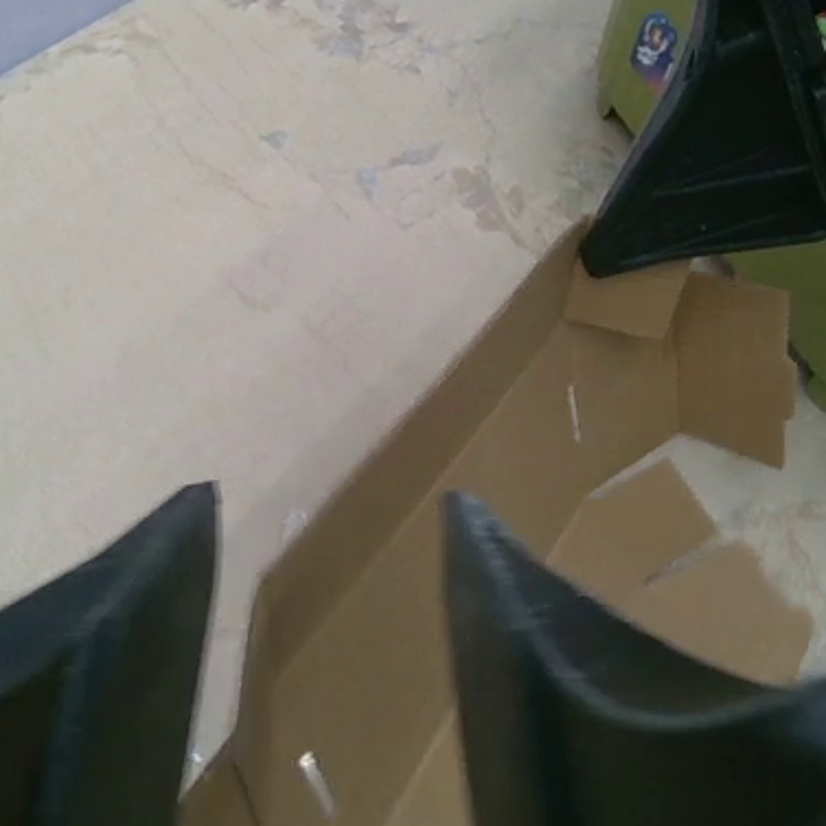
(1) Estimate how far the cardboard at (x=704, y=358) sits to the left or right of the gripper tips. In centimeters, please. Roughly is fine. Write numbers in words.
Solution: Right by fourteen centimetres
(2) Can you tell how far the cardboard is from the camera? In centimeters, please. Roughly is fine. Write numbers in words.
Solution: Thirty-four centimetres
